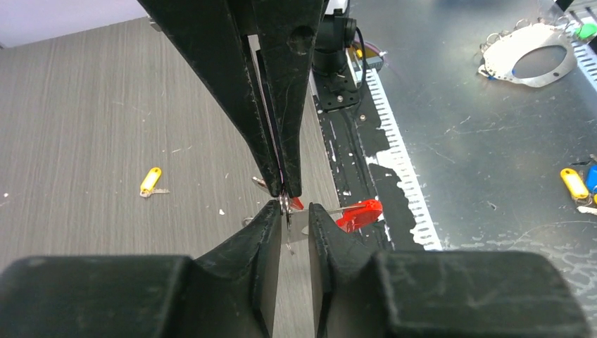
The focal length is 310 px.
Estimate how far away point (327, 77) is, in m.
0.571
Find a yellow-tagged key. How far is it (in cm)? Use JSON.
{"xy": [579, 191], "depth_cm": 43.9}
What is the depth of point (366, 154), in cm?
50.9
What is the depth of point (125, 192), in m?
0.536
